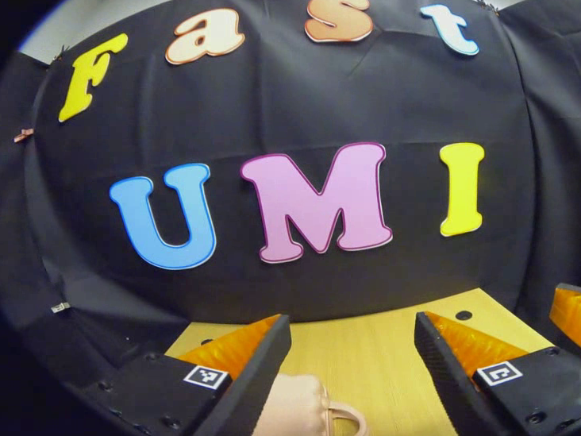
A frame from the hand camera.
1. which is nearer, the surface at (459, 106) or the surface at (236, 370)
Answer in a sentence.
Of the surface at (236, 370) and the surface at (459, 106), the one nearer the lens is the surface at (236, 370).
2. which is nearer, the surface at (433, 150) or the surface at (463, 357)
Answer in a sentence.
Of the surface at (463, 357) and the surface at (433, 150), the one nearer the lens is the surface at (463, 357).
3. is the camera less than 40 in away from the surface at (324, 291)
Yes.
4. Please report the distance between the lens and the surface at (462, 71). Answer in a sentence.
In this image, the depth of the surface at (462, 71) is roughly 18.8 in.
